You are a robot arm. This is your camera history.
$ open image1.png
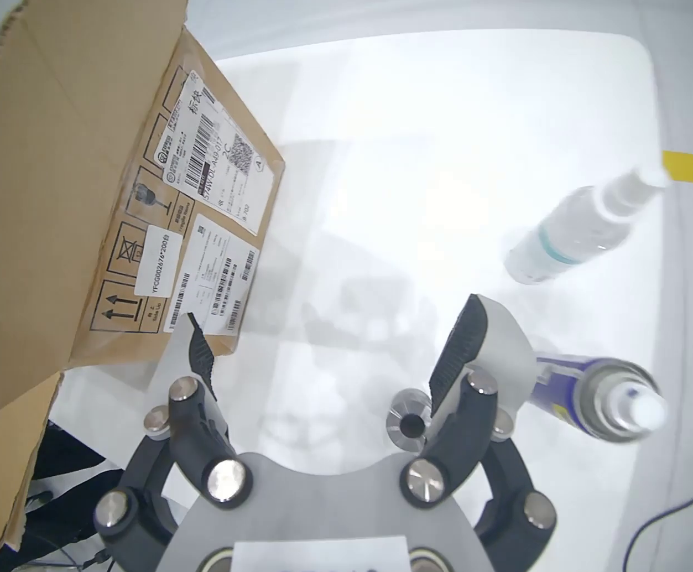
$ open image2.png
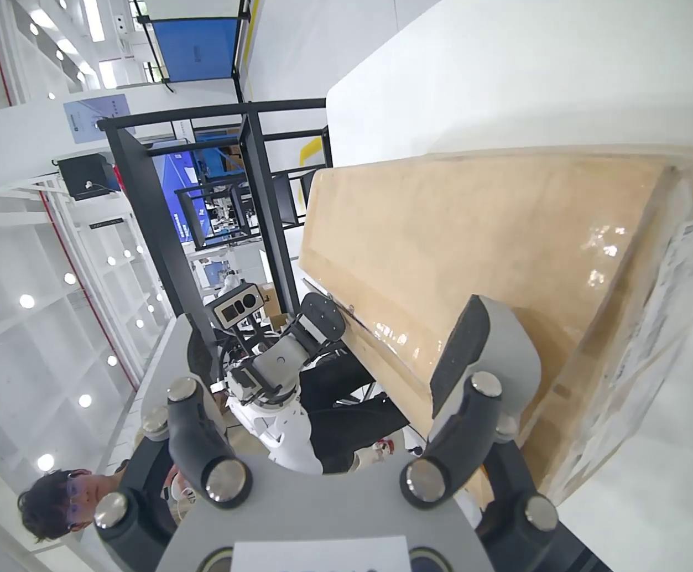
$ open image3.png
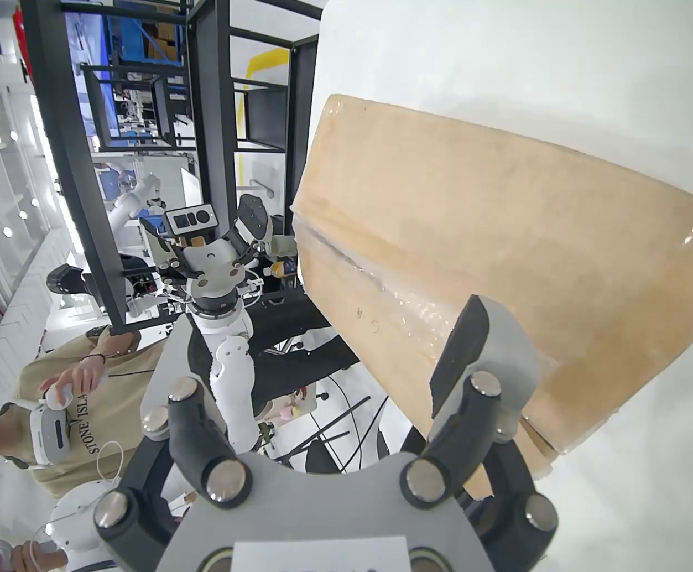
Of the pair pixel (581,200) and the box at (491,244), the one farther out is the box at (491,244).
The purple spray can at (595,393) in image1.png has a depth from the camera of 13.1 centimeters.
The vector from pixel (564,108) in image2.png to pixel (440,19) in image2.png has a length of 19.0 centimeters.
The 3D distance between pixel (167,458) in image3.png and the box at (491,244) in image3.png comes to 17.8 centimeters.
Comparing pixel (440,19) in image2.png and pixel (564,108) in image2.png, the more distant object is pixel (440,19) in image2.png.
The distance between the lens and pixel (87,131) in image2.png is 239.4 centimeters.
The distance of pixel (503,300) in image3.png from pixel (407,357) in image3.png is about 10.6 centimeters.
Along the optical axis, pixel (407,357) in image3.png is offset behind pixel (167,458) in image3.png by 16.6 centimeters.
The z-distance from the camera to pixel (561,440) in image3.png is 14.1 centimeters.
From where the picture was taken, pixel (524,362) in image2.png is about 7.8 centimeters away.
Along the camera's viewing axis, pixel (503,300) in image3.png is 15.8 centimeters out.
